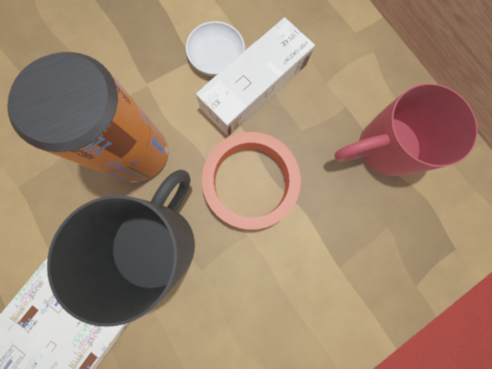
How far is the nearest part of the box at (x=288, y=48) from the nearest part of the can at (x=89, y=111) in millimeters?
roughly 51 mm
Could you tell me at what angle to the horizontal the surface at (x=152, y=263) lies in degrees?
roughly 0°
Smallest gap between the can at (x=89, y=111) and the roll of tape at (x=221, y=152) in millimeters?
roughly 44 mm
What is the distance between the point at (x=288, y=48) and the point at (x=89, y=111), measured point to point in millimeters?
roughly 201 mm
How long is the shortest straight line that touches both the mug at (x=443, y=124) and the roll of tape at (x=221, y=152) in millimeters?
roughly 36 mm
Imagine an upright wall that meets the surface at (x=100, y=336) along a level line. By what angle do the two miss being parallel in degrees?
roughly 90°
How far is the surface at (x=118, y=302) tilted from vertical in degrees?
roughly 1°
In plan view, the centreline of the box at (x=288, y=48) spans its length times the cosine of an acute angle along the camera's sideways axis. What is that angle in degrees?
roughly 44°
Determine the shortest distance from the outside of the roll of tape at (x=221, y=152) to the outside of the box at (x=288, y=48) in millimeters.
roughly 8 mm
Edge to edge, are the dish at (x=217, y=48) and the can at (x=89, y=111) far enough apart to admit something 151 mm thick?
no
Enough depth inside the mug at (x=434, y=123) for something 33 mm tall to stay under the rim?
yes
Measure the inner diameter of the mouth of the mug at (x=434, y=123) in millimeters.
roughly 74 mm
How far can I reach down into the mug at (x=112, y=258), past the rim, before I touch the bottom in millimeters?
roughly 84 mm
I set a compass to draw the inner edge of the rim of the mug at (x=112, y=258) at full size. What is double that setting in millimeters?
roughly 84 mm
